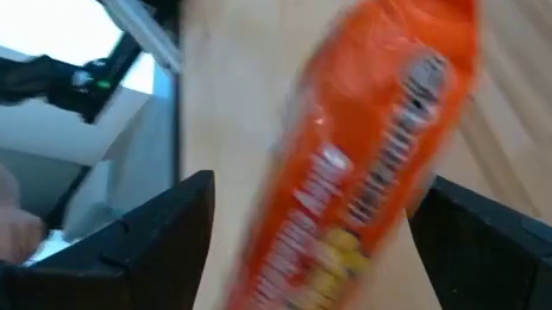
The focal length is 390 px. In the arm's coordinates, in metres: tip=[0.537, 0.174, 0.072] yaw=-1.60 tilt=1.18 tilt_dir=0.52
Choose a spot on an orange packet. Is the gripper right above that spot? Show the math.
Orange packet: pixel (380, 99)
Where the gripper would land: (445, 227)
Error right in the picture ≈ 0.042 m (measured parallel to the ground, though from here the point appears left of the landing spot)
Error up in the picture ≈ -0.003 m
Picture right, in the arm's axes = (cos(yaw), sin(yaw)) = (cos(-1.60), sin(-1.60)) = (-0.029, -1.000)
Picture up, in the arm's axes = (-sin(yaw), cos(yaw)) = (1.000, -0.029)
Move = error right × picture right + error up × picture up = 0.042 × (-0.029, -1.000) + (-0.003) × (1.000, -0.029) = (-0.004, -0.042) m
Target = tip + move = (0.537, 0.174) + (-0.004, -0.042) = (0.533, 0.132) m
Distance to move = √((-0.004)² + (-0.042)²) = 0.042 m
Lined up (within 0.02 m)? 0.042 ≥ 0.02, so no
